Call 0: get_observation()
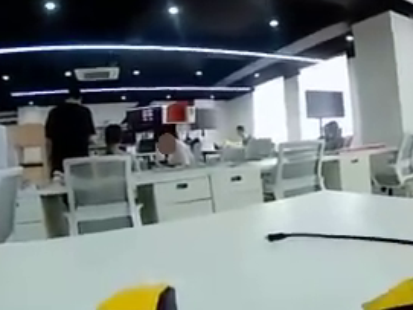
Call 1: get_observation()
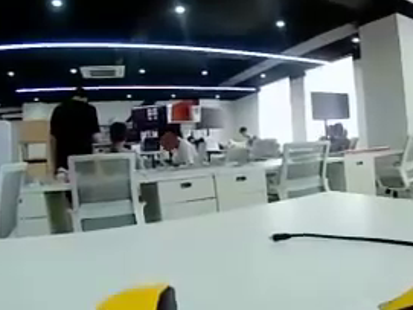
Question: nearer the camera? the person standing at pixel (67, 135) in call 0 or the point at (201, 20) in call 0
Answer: the person standing at pixel (67, 135) in call 0

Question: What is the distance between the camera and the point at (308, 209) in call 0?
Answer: 0.74 m

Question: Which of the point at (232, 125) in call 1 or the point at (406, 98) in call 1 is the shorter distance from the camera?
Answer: the point at (406, 98) in call 1

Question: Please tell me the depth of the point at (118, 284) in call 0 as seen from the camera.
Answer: 0.42 m

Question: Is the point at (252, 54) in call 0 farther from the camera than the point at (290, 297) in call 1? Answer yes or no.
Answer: yes

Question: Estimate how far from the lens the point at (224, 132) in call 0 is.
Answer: 6.47 m

